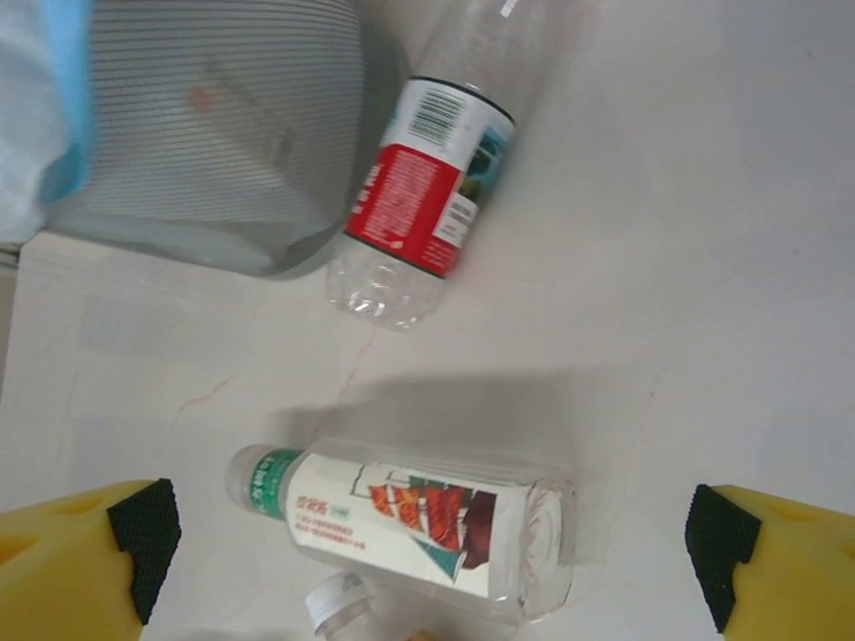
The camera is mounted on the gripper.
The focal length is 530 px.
[request] I need the offset from my fingertips to the green-necked bottle @ (416, 513) along my own left/right, up/down and forward/back axes. Answer in mm. Digits only. Positive means right and up and forward.
[reply] -6, -94, 87
[request] How far do I shift left or right to line up with the bin @ (215, 148) in mm? Digits only. Positive means right.
[reply] -105
[request] Given the gripper's current pointing direction, how far ahead of the fingertips is the red-label bottle @ (434, 175) in mm? Digits only.
[reply] 198
[request] How far in the gripper's pointing direction does the bin @ (215, 148) lie beyond the fingertips in mm? Digits only.
[reply] 195
[request] how do i move the hand so it points straight at the red-label bottle @ (434, 175), left/right and up/down
Answer in mm. Digits only. Use signs: + is right and up.
[reply] 2, 19
[request] Up or down in the image to point at the bin @ (215, 148)?
[reply] up
